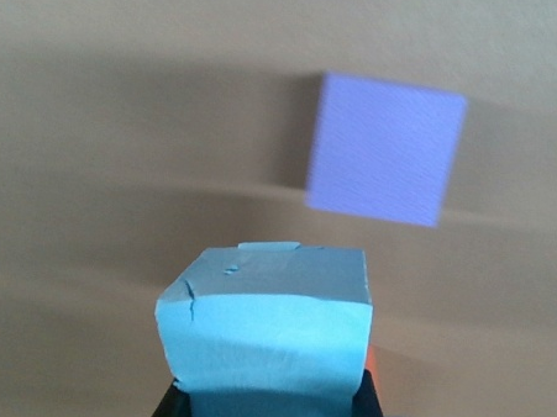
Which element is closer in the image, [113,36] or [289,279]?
[289,279]

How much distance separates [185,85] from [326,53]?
3.10 inches

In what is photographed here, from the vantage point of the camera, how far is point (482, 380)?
0.306m

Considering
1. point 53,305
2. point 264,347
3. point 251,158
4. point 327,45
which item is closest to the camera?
point 264,347

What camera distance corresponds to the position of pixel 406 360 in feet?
1.008

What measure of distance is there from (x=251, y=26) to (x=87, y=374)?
0.259 m

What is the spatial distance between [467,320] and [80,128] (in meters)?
0.261

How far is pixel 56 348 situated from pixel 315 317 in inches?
10.80

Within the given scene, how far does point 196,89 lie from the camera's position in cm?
26.7

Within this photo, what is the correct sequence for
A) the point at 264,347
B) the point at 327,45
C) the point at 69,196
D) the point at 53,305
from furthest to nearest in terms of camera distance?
the point at 53,305 > the point at 69,196 > the point at 327,45 > the point at 264,347

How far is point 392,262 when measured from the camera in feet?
0.939

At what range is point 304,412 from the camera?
0.133m

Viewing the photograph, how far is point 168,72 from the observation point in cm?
26.6

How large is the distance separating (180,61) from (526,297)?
0.246 metres

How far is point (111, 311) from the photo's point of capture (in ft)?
1.052

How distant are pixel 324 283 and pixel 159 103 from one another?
0.575ft

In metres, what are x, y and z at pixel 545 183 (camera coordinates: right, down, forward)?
(0.150, -0.014, 0.260)

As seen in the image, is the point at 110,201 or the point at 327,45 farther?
the point at 110,201

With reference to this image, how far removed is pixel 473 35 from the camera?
0.791ft

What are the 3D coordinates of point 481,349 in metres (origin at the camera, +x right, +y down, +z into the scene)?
(0.131, 0.091, 0.298)

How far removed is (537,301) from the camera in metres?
0.283

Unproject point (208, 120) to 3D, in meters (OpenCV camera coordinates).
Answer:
(-0.039, -0.049, 0.272)

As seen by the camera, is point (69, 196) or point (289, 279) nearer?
point (289, 279)
